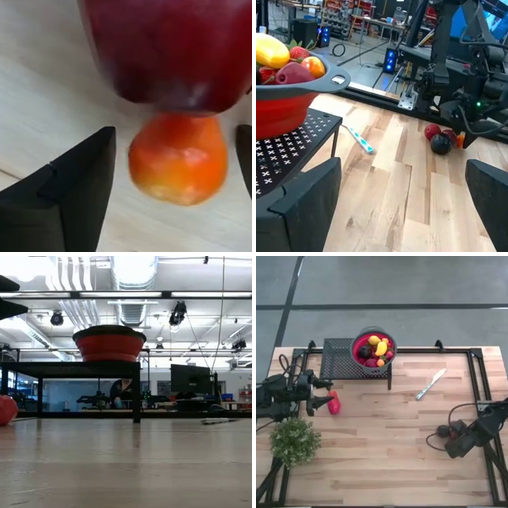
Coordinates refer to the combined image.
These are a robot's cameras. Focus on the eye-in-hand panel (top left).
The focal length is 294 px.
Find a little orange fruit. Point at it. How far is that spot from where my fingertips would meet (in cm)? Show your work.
Where the fingertips would meet: pixel (183, 142), depth ~ 10.9 cm
Little orange fruit: pixel (178, 159), depth ~ 9.4 cm
Ahead = object depth - fingertip depth = 9.4 - 10.9 = -1.5 cm
Right of the fingertips ~ -0.3 cm
Down from the fingertips ~ 0.3 cm
Distance = sqrt(ahead**2 + right**2 + down**2) = sqrt((-1.5)**2 + (-0.3)**2 + 0.3**2) = 1.6 cm
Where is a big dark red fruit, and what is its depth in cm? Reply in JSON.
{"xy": [182, 17], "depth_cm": 5.2}
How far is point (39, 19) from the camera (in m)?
0.093
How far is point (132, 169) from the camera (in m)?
0.102
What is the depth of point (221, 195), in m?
0.119
